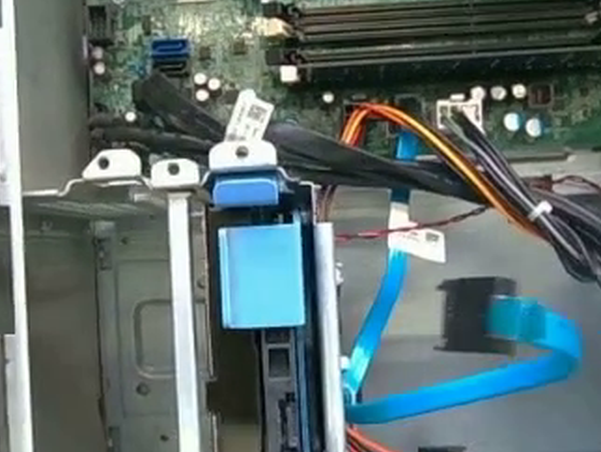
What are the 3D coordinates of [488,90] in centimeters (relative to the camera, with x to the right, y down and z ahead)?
(8.2, -5.9, 32.9)

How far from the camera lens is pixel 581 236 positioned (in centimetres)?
27.5

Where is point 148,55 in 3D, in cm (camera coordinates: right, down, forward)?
(-6.9, -7.7, 33.0)

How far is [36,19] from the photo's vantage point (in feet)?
0.872

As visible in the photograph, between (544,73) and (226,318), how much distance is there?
0.210 metres

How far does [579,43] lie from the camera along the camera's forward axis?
327mm

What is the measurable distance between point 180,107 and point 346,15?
3.80 inches

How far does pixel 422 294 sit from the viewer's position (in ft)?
1.139

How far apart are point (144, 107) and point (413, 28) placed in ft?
0.398

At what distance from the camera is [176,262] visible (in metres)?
0.193

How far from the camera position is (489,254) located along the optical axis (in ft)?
1.141

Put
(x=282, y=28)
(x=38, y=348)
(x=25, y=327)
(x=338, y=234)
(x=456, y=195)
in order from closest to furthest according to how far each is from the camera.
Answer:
(x=25, y=327), (x=38, y=348), (x=456, y=195), (x=282, y=28), (x=338, y=234)

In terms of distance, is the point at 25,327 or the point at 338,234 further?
the point at 338,234

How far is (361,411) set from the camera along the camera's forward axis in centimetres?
24.2

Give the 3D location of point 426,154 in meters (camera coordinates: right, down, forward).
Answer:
(0.049, -0.028, 0.294)

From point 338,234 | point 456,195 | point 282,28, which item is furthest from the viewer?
point 338,234

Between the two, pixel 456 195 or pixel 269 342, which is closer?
pixel 269 342

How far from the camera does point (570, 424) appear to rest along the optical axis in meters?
0.344

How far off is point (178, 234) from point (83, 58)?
162 mm

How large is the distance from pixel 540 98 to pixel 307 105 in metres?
0.101

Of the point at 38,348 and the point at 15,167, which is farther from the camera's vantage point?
the point at 38,348

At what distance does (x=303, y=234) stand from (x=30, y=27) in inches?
5.38

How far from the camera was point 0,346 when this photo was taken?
0.178 meters
